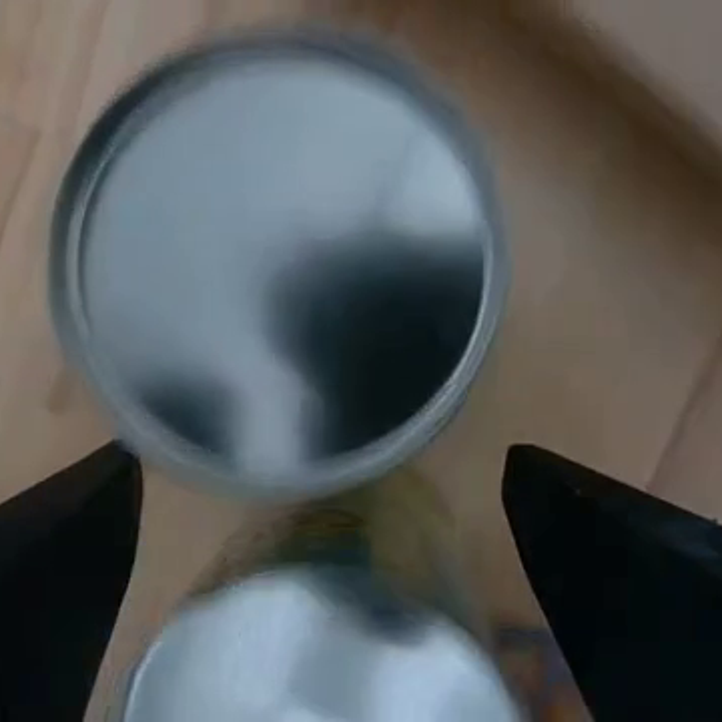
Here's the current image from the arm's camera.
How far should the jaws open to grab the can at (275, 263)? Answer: around 63 mm
